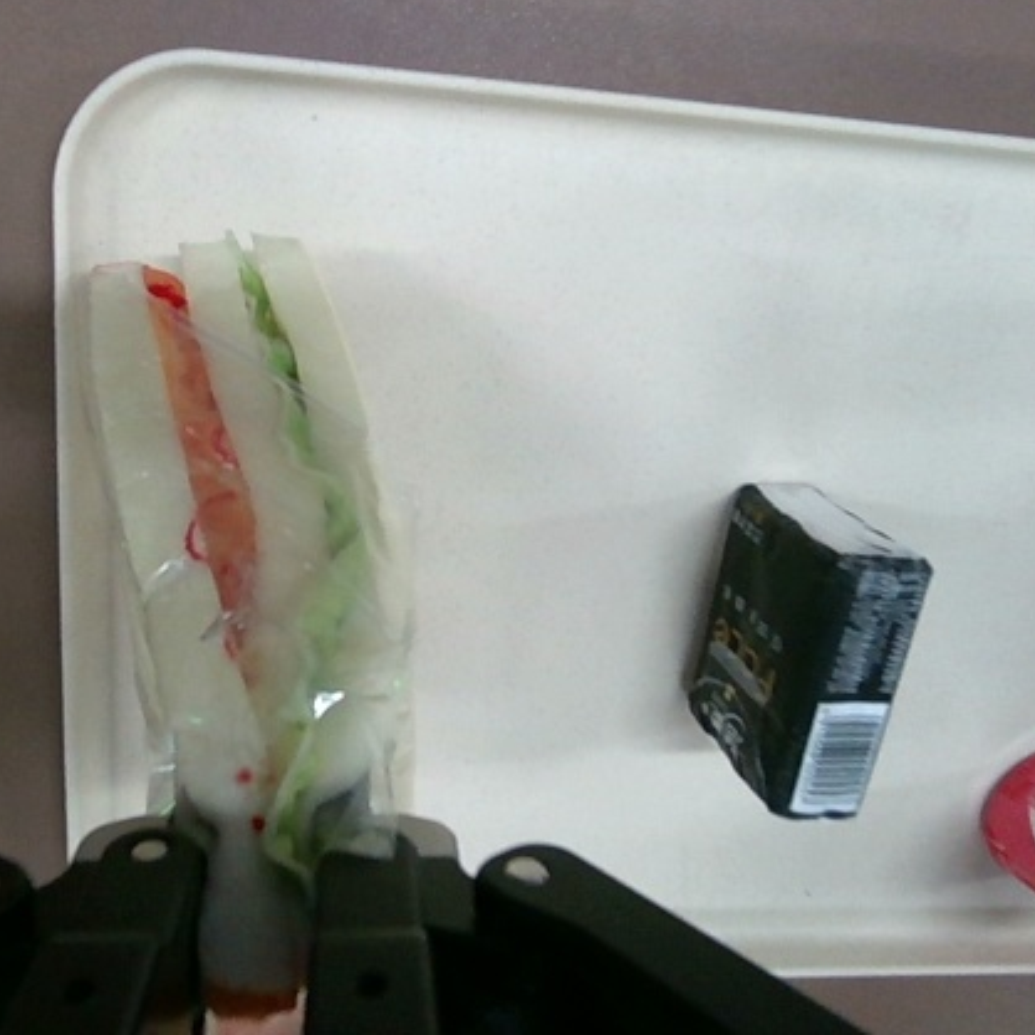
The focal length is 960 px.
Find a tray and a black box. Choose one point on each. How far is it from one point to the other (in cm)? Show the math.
Tray: pixel (620, 305), depth ≈ 25.2 cm
Black box: pixel (818, 600), depth ≈ 23.0 cm
Difference across the image ≈ 8.6 cm
Depth difference = 25.2 - 23.0 = 2.2 cm
Total distance = √(difference across the image² + depth difference²) = √(8.6² + 2.2²) = 8.9 cm
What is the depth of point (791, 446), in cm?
26.9
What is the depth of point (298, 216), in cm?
23.7
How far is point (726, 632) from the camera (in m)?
0.266
